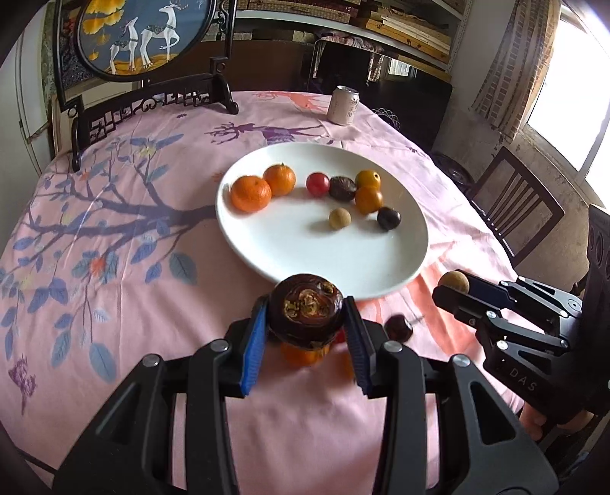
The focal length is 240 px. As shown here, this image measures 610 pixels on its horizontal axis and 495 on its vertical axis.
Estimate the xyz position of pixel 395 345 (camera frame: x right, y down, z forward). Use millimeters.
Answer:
(34, 37, 78)

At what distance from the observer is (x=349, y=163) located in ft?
1.125

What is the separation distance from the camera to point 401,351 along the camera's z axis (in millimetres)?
74

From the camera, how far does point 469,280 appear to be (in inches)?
5.92

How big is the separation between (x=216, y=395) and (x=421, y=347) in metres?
0.217

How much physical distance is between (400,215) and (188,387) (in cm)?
28.5

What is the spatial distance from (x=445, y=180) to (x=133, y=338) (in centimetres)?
56.3

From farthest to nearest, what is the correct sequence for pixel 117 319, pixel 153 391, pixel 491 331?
pixel 117 319, pixel 491 331, pixel 153 391

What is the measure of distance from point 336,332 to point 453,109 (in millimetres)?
1779

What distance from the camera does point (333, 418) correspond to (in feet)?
0.504

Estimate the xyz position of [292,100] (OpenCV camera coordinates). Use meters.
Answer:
(-0.035, -0.411, 0.566)

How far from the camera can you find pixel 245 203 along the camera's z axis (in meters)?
0.244

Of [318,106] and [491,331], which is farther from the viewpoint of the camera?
[318,106]

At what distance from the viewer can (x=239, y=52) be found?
0.802 meters

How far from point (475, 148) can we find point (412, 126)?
1.533ft

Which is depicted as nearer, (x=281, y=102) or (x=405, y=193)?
(x=405, y=193)

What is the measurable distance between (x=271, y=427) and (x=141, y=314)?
150 millimetres

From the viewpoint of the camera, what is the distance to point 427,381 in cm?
6.5

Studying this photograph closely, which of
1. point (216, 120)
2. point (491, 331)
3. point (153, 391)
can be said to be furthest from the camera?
point (216, 120)

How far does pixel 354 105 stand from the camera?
0.464 m

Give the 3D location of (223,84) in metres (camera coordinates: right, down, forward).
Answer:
(-0.188, -0.374, 0.420)

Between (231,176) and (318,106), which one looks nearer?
(231,176)

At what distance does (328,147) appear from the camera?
0.342 meters
